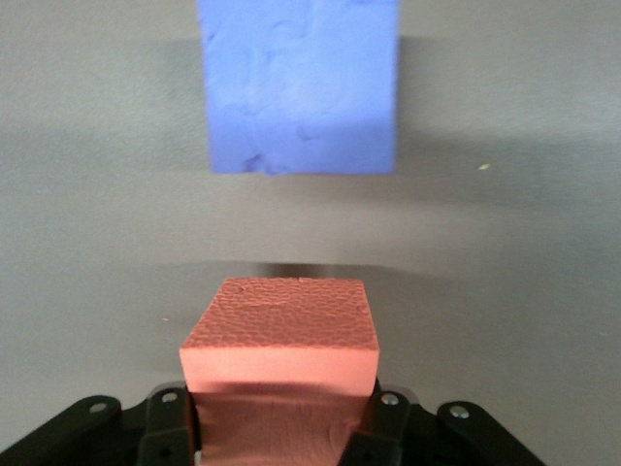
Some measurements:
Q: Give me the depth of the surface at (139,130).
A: 18.2 cm
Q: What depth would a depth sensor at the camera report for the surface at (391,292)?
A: 19.4 cm
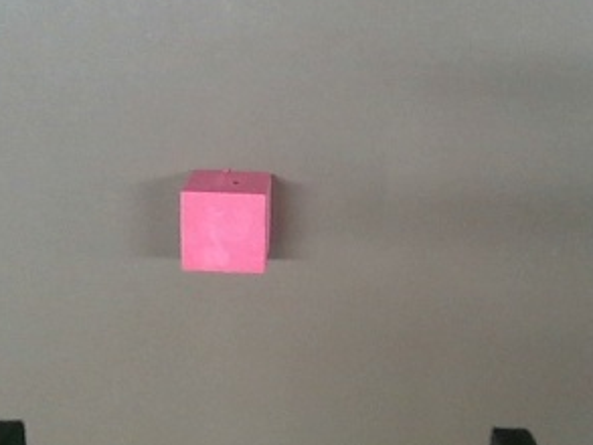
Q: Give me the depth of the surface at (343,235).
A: 61.4 cm
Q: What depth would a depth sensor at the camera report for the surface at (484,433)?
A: 66.4 cm
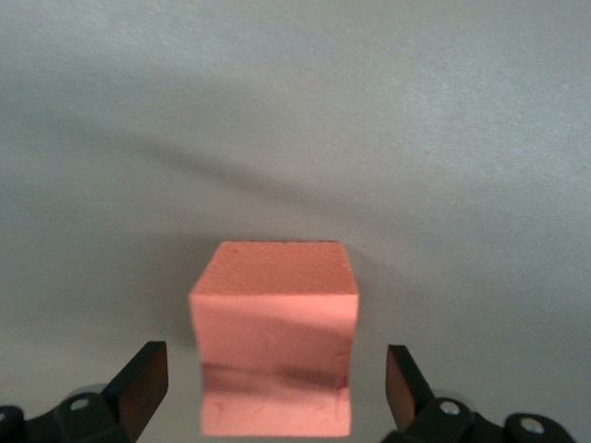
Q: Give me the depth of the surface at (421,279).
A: 18.2 cm
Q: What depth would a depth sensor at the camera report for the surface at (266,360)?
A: 12.5 cm
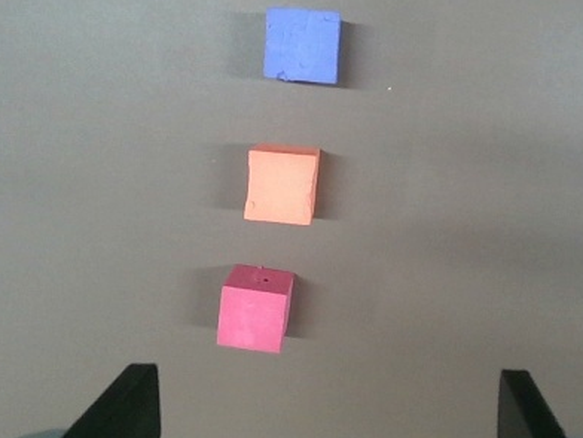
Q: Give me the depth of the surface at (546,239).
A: 55.4 cm
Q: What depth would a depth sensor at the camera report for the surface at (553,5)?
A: 49.9 cm
